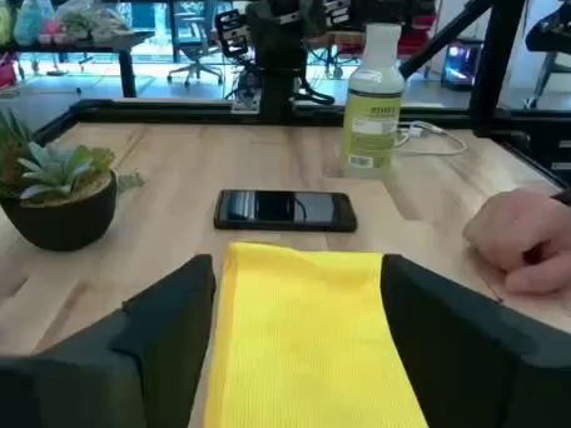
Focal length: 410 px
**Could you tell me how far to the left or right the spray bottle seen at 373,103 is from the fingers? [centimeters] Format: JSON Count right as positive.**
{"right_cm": 12.1}

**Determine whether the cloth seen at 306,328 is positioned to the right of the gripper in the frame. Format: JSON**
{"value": true}

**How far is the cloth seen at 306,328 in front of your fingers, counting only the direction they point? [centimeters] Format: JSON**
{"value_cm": 16.1}

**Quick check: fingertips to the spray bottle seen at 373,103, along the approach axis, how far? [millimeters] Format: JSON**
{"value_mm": 404}

